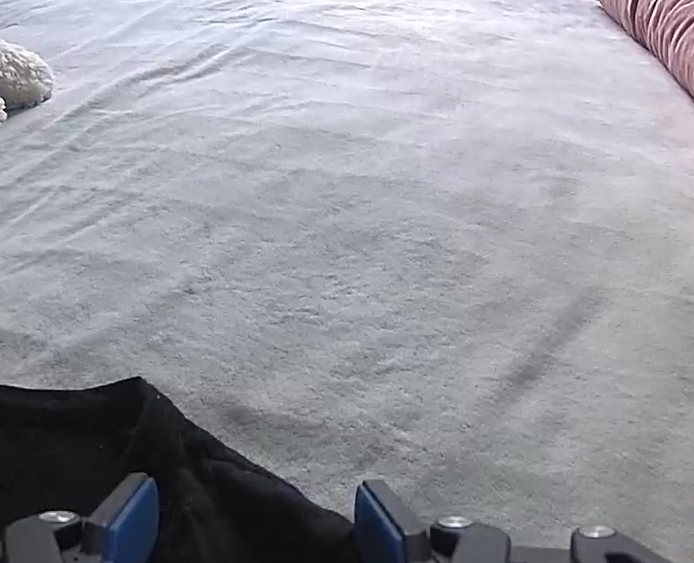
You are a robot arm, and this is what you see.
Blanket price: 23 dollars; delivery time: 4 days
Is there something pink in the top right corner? Yes, there is.
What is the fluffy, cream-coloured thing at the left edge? It is a fluffy, cream-coloured object, only partly in view, that may be a soft toy.
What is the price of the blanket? 23 dollars
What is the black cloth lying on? The black cloth is lying on a light grey, soft-looking fabric surface.
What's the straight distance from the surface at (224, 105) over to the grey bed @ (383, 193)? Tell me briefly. 6 inches or so.
